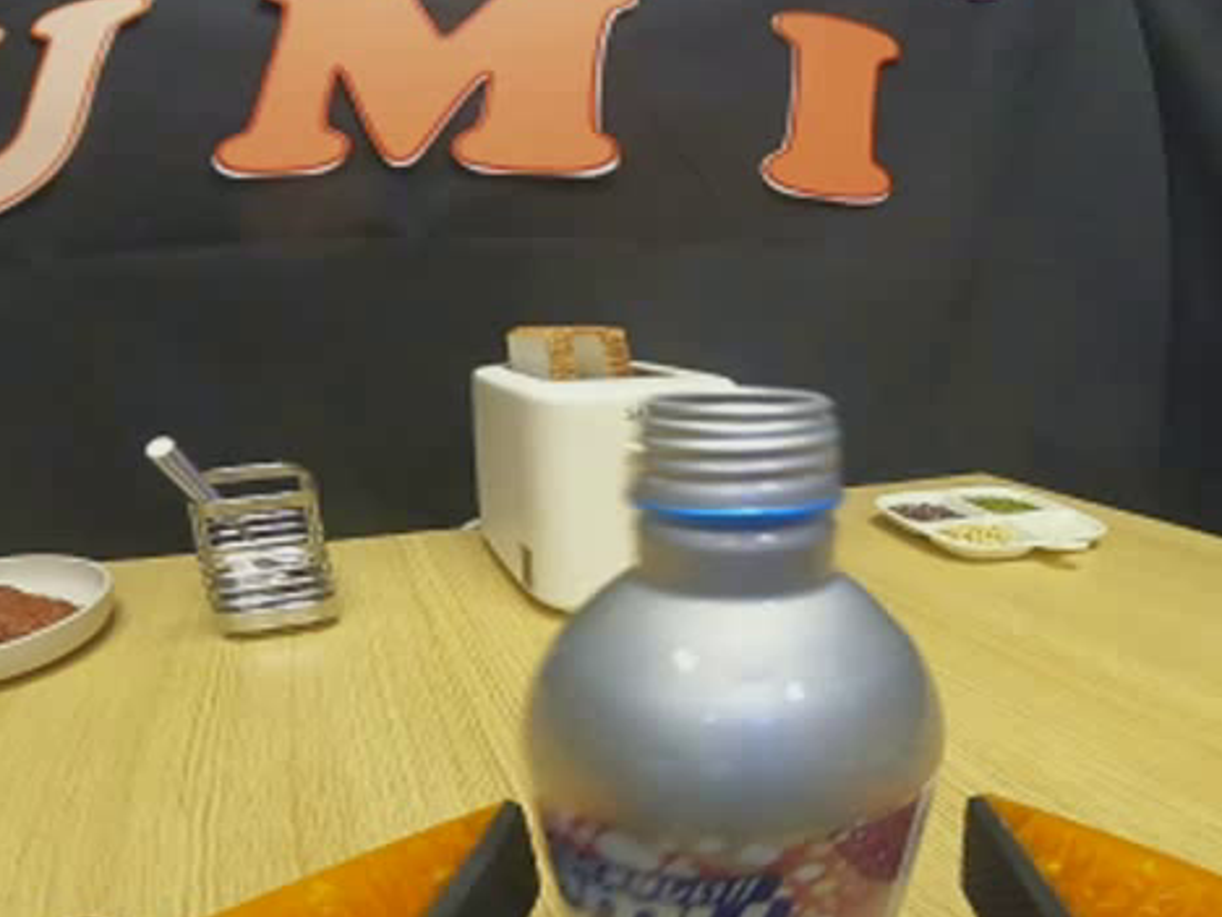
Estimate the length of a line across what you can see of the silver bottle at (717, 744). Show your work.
True size ≈ 6.4 cm
Edges: (528, 746), (941, 742)
Size in pixels = sqrt((941 - 528)^2 + (746 - 742)^2) = 413 px
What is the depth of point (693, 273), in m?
0.623
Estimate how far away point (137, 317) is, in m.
0.518
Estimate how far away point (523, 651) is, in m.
0.396
